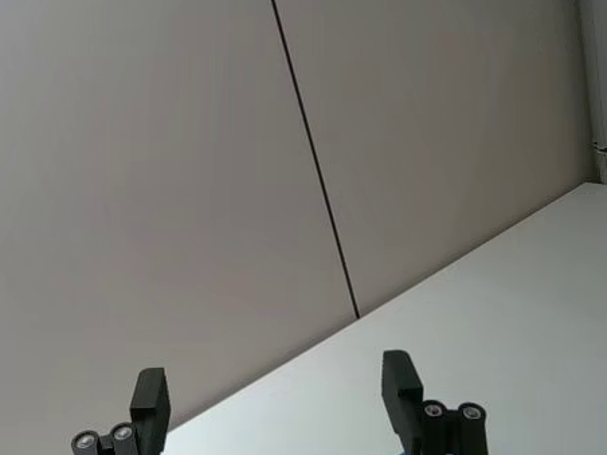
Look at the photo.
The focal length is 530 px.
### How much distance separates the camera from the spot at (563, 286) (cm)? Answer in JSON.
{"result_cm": 58.6}

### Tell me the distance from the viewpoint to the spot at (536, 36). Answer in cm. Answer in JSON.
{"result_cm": 67.0}

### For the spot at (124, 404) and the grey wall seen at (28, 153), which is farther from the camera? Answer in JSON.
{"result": "spot at (124, 404)"}

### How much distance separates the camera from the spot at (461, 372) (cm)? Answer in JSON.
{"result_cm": 50.2}

